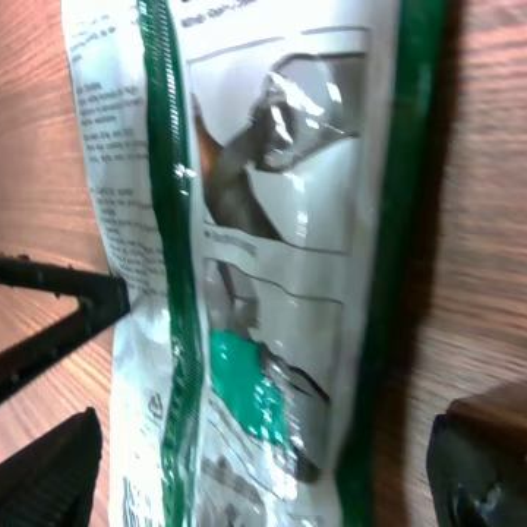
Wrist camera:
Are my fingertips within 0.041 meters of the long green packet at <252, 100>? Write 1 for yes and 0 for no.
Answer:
0
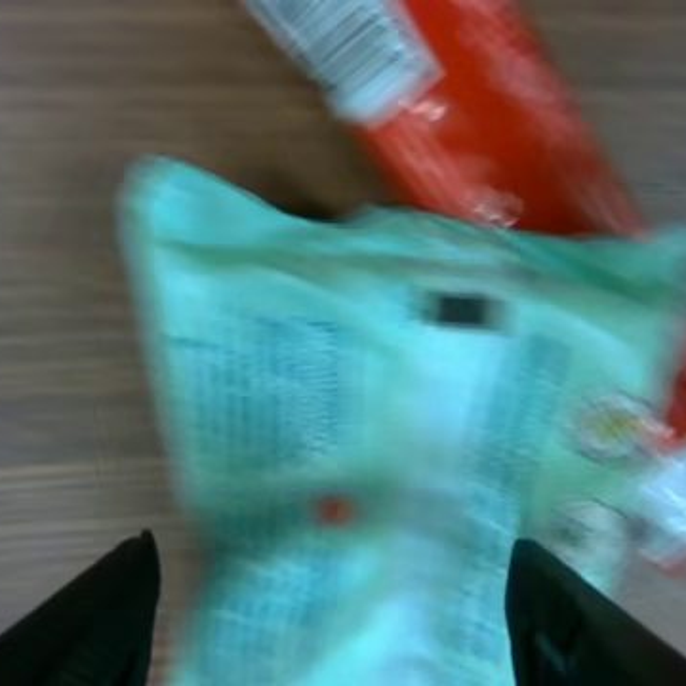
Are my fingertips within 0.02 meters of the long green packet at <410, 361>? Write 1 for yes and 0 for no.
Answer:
0
